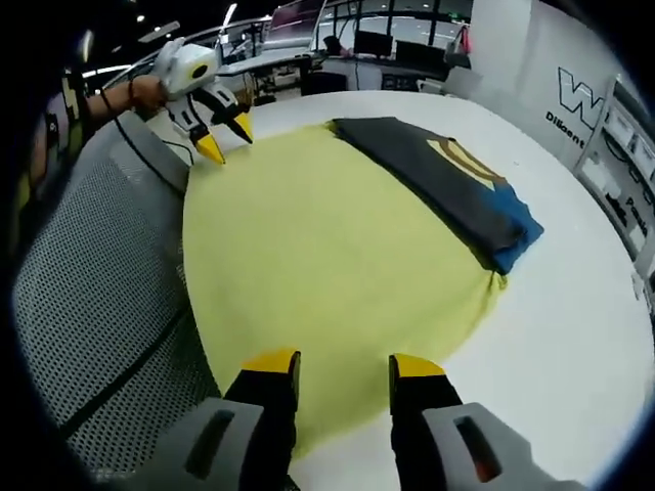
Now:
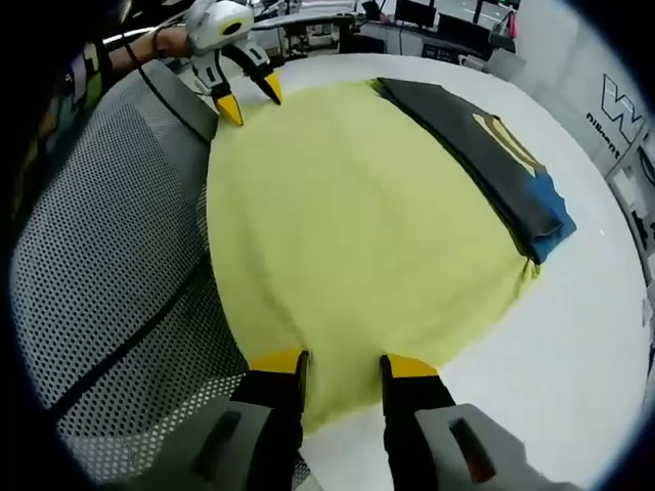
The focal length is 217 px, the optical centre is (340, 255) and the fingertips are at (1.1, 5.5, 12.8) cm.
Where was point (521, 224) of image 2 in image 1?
[482, 240]
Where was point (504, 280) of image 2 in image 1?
[470, 296]
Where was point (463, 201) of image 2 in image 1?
[420, 229]
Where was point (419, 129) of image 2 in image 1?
[373, 165]
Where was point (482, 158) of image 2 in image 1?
[437, 183]
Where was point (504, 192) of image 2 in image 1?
[461, 214]
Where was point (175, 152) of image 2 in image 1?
[151, 203]
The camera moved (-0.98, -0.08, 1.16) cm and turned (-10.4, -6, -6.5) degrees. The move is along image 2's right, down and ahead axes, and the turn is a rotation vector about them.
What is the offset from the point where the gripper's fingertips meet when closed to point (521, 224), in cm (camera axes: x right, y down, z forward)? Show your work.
Match in image 1: (482, 240)
Lens distortion: too large to triangulate
Depth ≈ 14.6 cm
Right of the camera ≈ 16.7 cm
Down from the camera ≈ -2.9 cm
From the fingertips = (right, down, depth) − fingertips = (16.7, -2.9, 14.6) − (1.1, 5.5, 12.8) = (15.6, -8.4, 1.8) cm
Between the fingers? no
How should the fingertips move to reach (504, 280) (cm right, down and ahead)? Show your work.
Match in image 1: (470, 296)
Lens distortion: too large to triangulate
Depth ≈ 13.4 cm
Right of the camera ≈ 12.9 cm
Down from the camera ≈ 2.0 cm
From the fingertips = (right, down, depth) − fingertips = (12.9, 2.0, 13.4) − (1.1, 5.5, 12.8) = (11.8, -3.5, 0.6) cm
Between the fingers? no
